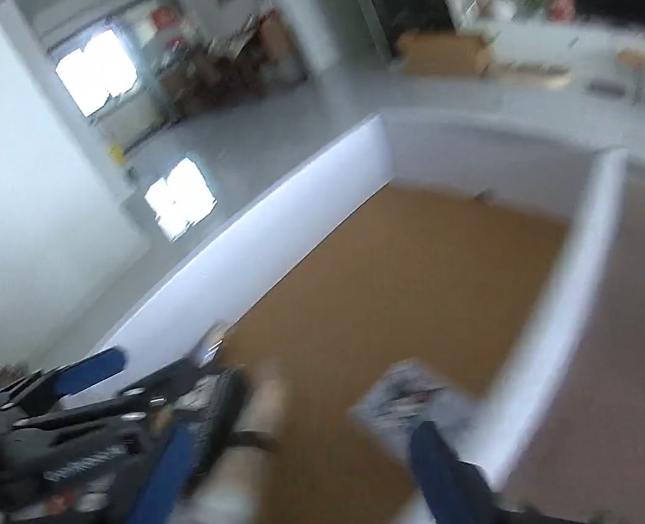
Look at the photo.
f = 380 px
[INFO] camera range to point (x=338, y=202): 0.460m
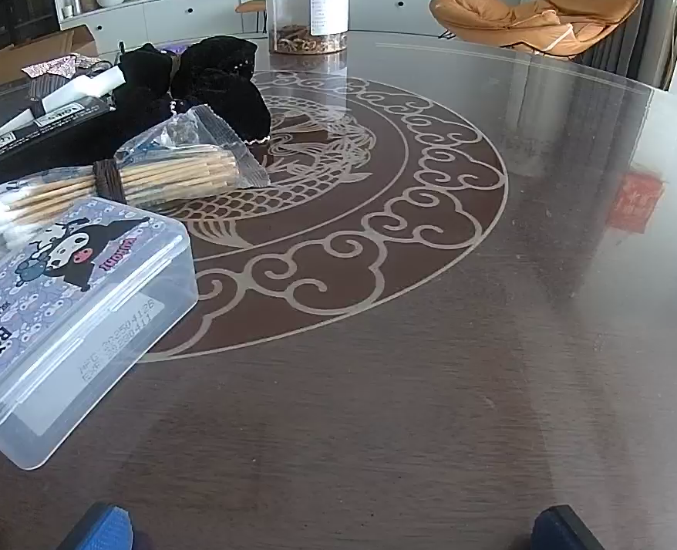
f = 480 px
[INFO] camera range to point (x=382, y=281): 0.178m
